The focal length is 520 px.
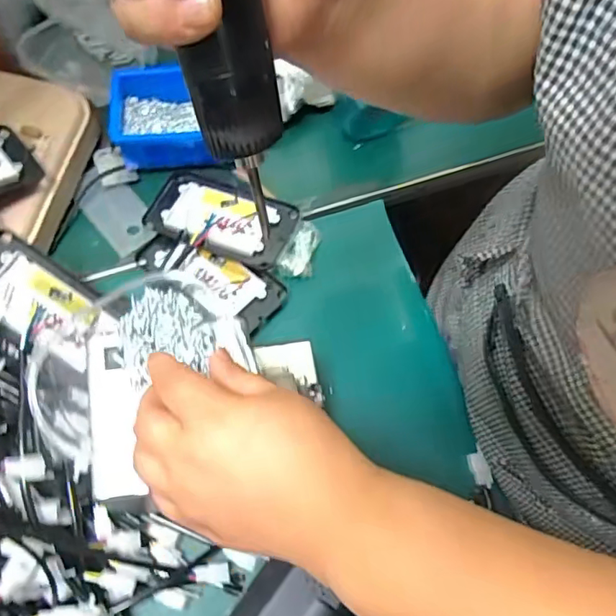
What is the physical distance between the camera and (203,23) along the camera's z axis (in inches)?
7.13

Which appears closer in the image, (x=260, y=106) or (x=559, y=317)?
(x=260, y=106)

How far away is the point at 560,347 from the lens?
12.31 inches

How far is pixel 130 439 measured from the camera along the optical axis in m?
0.337

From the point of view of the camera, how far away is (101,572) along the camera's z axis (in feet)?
1.272

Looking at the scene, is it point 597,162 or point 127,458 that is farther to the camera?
point 127,458

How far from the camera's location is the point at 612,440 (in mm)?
292

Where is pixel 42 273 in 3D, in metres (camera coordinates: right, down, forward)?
(-0.243, -0.031, 0.456)

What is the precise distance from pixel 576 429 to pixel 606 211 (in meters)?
0.142

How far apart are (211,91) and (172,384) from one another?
0.128 meters

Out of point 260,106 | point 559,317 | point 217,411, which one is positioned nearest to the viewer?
point 260,106

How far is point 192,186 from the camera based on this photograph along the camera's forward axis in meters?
0.604

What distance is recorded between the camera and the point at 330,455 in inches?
9.28

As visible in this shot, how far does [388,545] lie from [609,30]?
215 mm

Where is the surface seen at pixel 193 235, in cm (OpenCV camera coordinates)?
(-12.6, -7.3, 56.5)

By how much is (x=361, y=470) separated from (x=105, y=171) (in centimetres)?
50.9

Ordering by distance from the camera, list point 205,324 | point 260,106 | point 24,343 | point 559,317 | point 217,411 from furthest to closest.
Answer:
1. point 24,343
2. point 205,324
3. point 559,317
4. point 217,411
5. point 260,106

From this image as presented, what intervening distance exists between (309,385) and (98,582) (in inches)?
9.70

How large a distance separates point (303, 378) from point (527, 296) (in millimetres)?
175

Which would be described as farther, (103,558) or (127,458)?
(103,558)

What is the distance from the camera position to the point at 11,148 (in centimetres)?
54.6

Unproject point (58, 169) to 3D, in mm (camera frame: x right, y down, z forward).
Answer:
(-272, -146, 562)

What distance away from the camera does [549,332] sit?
1.053ft
